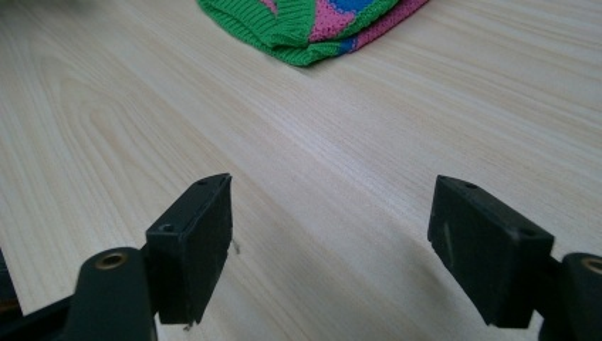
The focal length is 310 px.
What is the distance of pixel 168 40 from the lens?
218 millimetres

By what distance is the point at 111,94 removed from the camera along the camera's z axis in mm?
197

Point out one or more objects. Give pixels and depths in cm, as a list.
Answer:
- garment (313, 22): 17.4 cm

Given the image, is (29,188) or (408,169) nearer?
(408,169)

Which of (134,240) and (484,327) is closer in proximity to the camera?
(484,327)

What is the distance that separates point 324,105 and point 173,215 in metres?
0.108

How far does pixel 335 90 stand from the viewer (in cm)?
16.5

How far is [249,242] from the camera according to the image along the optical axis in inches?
5.04

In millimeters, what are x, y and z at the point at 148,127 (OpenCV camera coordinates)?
(-87, -25, 175)

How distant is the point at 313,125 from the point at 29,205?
6.04 inches

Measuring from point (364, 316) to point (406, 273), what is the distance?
0.071 feet

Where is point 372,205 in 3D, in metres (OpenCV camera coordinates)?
(0.030, 0.014, 0.127)

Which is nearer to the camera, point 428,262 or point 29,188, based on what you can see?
point 428,262

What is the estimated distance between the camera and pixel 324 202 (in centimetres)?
13.2

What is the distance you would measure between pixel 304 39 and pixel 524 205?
13.3cm

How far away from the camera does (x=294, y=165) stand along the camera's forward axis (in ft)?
0.473

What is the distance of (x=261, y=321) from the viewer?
0.111 metres

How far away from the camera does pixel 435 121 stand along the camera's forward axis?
0.144 meters
